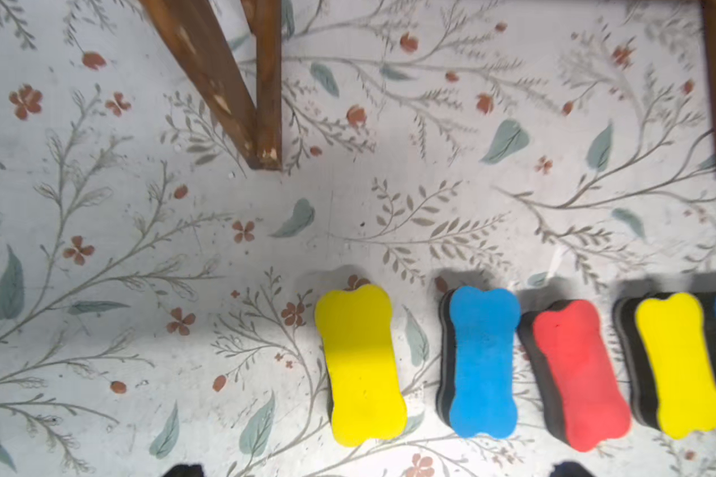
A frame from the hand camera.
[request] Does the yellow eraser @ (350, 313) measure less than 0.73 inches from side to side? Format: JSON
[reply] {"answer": false}
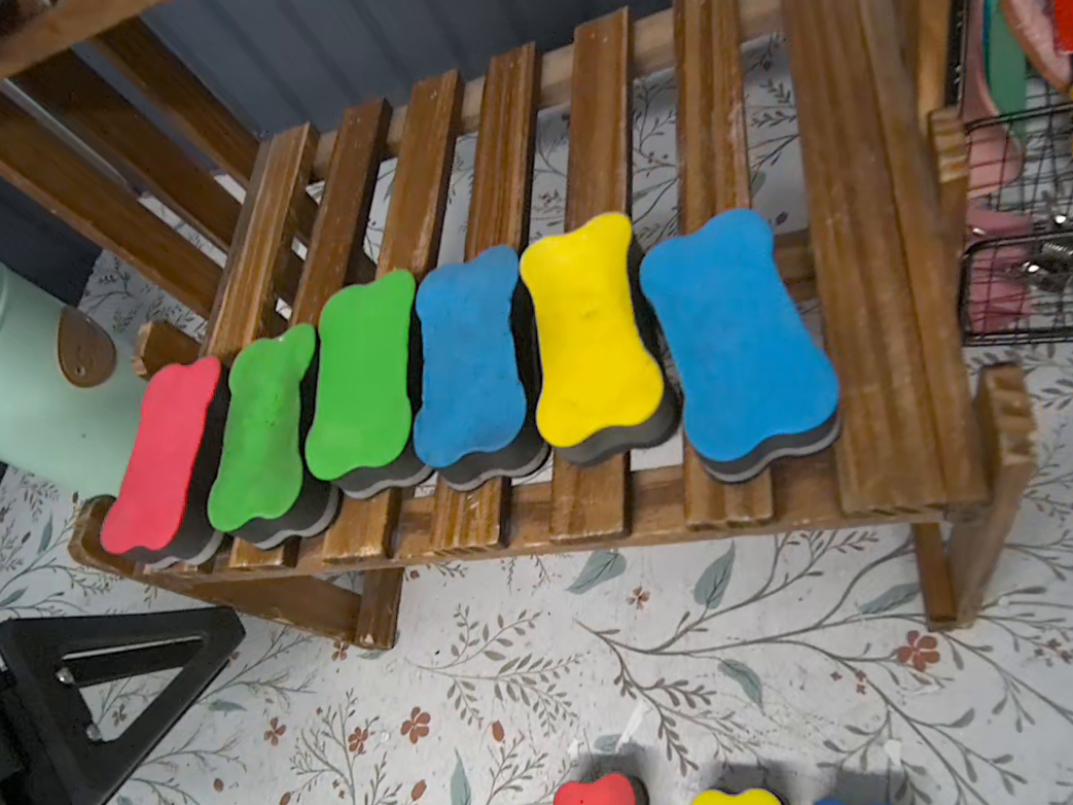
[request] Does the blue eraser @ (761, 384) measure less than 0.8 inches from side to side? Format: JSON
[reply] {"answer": false}
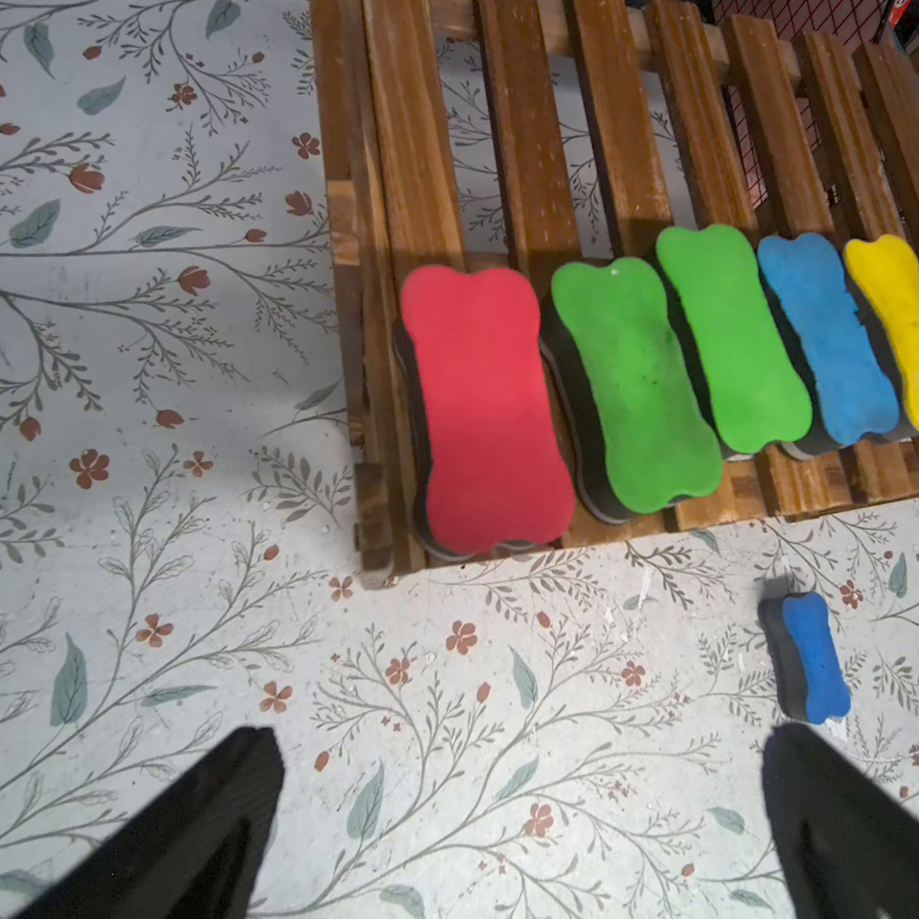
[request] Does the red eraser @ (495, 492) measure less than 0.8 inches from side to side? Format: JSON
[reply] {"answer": false}
